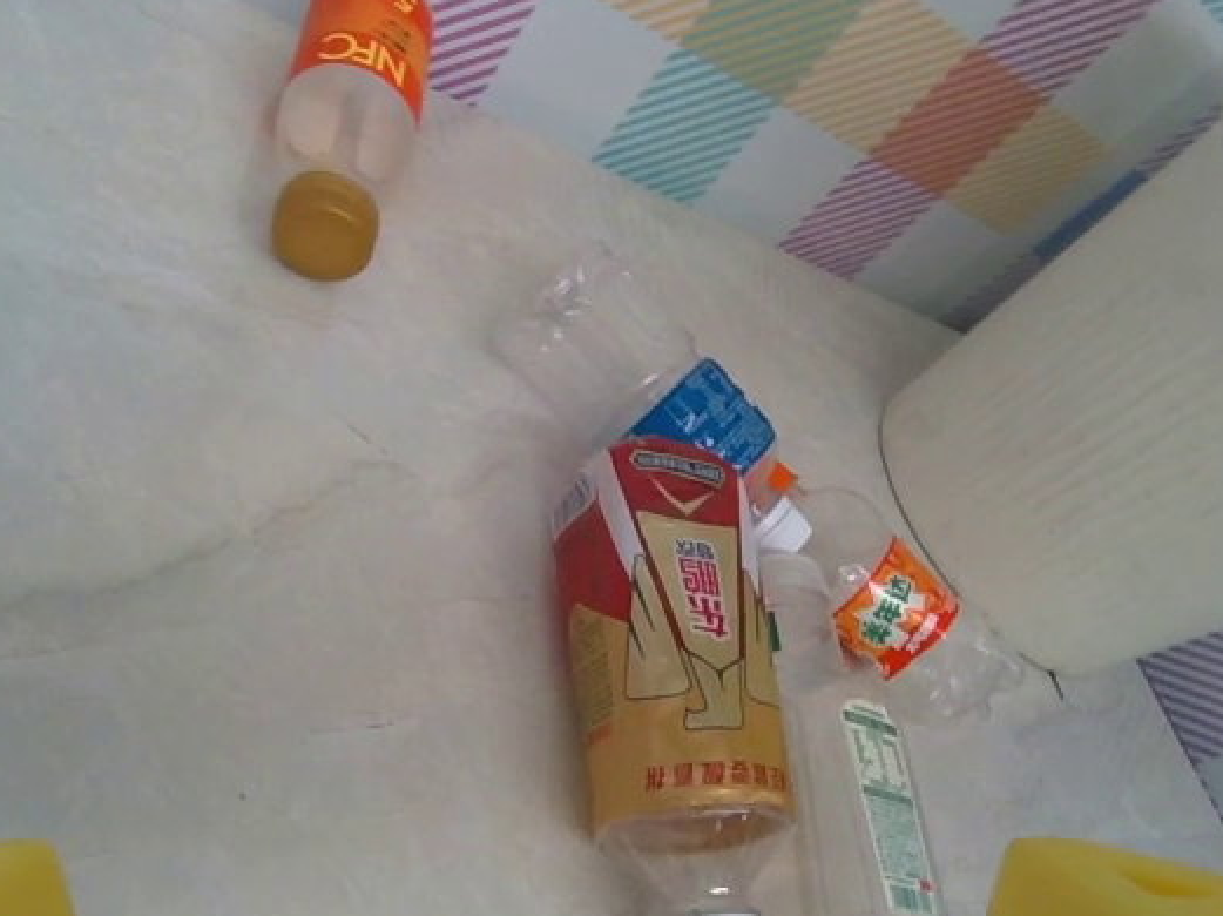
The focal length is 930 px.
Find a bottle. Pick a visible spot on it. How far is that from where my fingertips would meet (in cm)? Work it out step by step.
Where the fingertips would meet: pixel (529, 889), depth ≈ 9.3 cm
Bottle: pixel (355, 92), depth ≈ 37.2 cm
Ahead = object depth - fingertip depth = 37.2 - 9.3 = 27.9 cm
Right of the fingertips ≈ -6.8 cm
Down from the fingertips ≈ -21.7 cm
Distance = √(ahead² + right² + down²) = √(27.9² + (-6.8)² + (-21.7)²) = 36.0 cm
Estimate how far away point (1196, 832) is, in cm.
56.2
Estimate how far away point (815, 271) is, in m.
0.68
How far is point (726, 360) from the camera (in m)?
0.54
